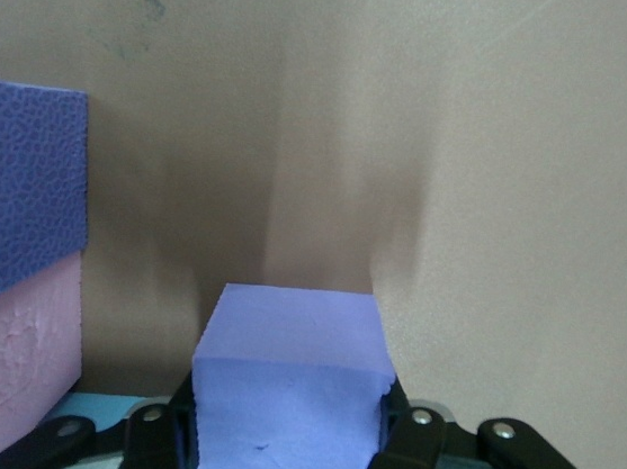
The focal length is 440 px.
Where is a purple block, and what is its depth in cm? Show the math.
Location: (21, 133)
Endpoints: (23, 84), (23, 279)
Span in pixels = 279 - 84 = 195 px
Physical span ~ 5.9 cm
Distance = focal length * physical span / span in pixels = 440 * 5.9 / 195 = 13.3 cm
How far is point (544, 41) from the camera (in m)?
0.15
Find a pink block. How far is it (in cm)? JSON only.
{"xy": [19, 340], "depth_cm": 14.1}
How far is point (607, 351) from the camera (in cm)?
18.4
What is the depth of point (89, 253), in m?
0.17
